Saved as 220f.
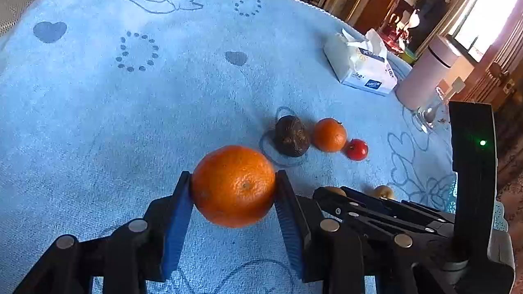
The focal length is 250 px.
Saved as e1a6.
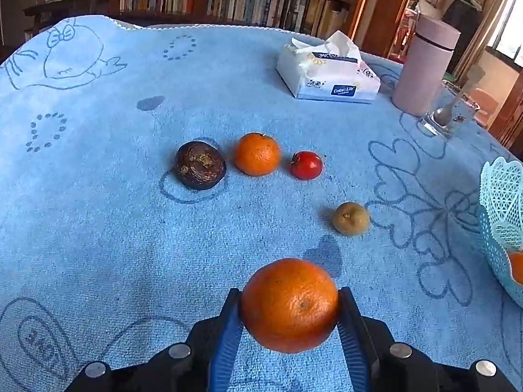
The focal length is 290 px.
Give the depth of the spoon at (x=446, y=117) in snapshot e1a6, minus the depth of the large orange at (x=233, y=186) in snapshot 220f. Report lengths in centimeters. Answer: 26.8 cm
